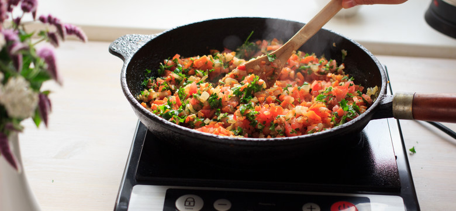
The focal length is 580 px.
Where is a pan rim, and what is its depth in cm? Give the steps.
Position in the image: (242, 139)
Opposite edges: (128, 99), (376, 106)
Size in pixels = √((376 − 128)² + (106 − 99)²) = 248 px
Physical size ≈ 25.1 cm
Depth = focal length × physical size ÷ size in pixels = 580 × 25.1 ÷ 248 = 58.7 cm
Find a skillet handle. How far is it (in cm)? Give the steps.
Position in the image: (128, 45)
Opposite edges: (110, 53), (156, 34)
Size in pixels = √((156 − 110)² + (53 − 34)²) = 50 px
Physical size ≈ 6.3 cm
Depth = focal length × physical size ÷ size in pixels = 580 × 6.3 ÷ 50 = 73.1 cm
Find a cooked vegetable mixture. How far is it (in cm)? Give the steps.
Position in the image: (251, 95)
Opposite edges: (137, 95), (373, 97)
Size in pixels = √((373 − 137)² + (97 − 95)²) = 236 px
Physical size ≈ 29.3 cm
Depth = focal length × physical size ÷ size in pixels = 580 × 29.3 ÷ 236 = 72.0 cm
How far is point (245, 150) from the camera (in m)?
0.591
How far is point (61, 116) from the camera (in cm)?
80.3
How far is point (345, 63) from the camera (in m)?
0.795
